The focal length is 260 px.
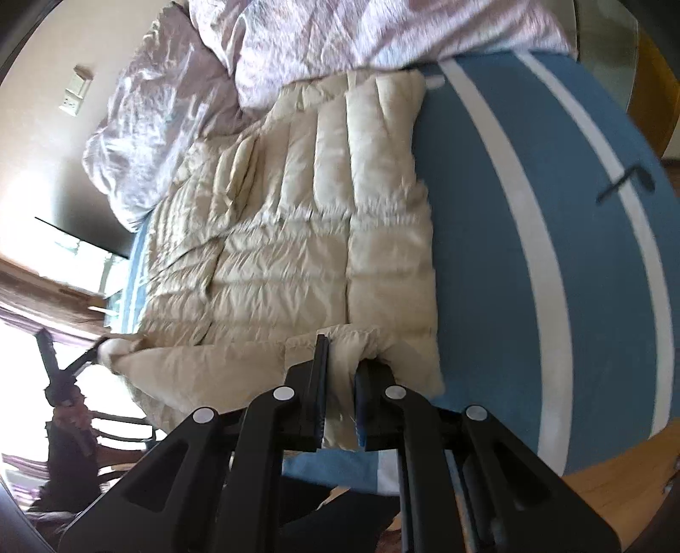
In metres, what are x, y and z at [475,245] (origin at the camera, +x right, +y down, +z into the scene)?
(0.114, -0.032, 0.202)

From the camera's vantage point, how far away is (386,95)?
0.733ft

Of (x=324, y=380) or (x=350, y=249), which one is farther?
(x=350, y=249)

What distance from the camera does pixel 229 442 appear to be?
6.2cm

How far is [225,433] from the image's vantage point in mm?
62

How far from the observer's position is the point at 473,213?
0.684 ft

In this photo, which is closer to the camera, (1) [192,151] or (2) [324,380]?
(2) [324,380]

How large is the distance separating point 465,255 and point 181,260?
1.313ft

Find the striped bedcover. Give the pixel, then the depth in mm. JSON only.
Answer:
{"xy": [510, 255], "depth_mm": 185}

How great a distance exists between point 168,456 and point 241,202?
314 mm

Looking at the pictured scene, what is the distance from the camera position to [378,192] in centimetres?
21.2

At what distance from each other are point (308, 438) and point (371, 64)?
0.44 meters

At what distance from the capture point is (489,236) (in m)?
0.20

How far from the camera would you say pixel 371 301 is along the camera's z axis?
20.0cm

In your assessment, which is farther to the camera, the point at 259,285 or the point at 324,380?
the point at 259,285

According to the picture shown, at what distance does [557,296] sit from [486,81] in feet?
0.95

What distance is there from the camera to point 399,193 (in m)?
0.20

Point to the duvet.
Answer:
[340, 38]

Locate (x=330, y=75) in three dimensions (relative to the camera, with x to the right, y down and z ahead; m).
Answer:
(-0.019, -0.327, 0.318)
